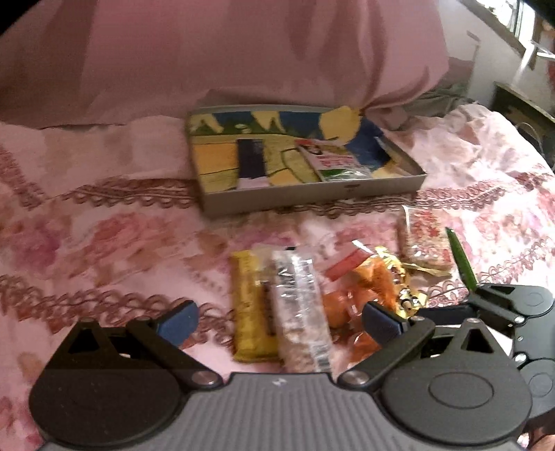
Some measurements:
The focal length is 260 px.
Operator: What's the distance from my viewpoint to the spot at <151, 169>?
Robot: Approximately 0.315 metres.
Operator: Need depth of the spot at <456, 146> from the camera.
Robot: That's 0.481 metres.
Operator: What's the camera's distance to the spot at <409, 336>?
Robot: 0.079 metres, roughly.
Operator: Roughly how far is the spot at <219, 245> from the spot at <164, 52> in the actual scene?
Robot: About 0.498 metres apart.
